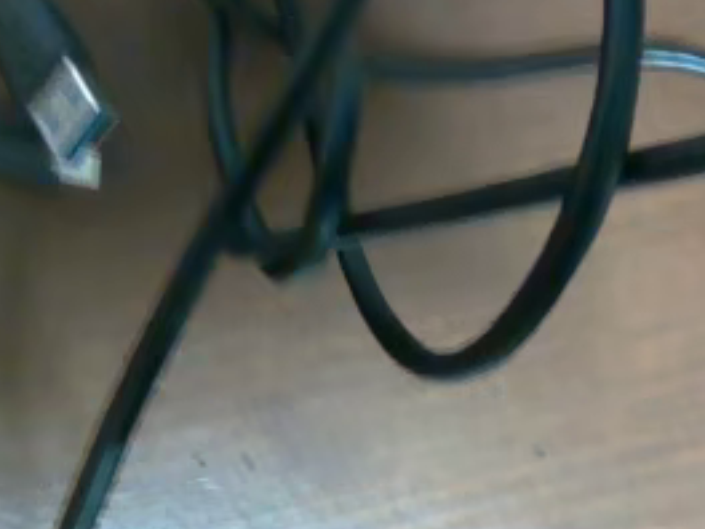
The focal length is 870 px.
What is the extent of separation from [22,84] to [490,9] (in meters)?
0.10

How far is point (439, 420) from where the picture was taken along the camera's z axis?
187 mm

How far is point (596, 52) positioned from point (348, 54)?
60 millimetres

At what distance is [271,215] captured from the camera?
0.18m

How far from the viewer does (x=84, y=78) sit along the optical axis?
0.17m

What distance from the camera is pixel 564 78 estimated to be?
0.648ft

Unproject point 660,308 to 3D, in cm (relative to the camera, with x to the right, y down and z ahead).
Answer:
(7.4, 1.1, 20.0)

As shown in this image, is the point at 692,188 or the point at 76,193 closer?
the point at 76,193

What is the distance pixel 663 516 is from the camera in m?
0.20

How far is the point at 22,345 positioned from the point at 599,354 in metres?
0.12

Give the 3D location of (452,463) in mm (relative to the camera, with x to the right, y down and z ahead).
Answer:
(22, 43, 187)

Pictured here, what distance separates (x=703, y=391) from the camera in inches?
7.92

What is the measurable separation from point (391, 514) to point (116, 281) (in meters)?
0.07

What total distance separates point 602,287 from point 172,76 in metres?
0.10

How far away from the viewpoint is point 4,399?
0.17 meters

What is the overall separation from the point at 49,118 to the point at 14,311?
1.43 inches

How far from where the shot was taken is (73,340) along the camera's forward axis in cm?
17.2

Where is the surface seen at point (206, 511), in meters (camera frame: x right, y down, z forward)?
(-0.028, 0.049, 0.176)

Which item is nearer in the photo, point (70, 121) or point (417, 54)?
point (70, 121)

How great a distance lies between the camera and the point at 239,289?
179mm
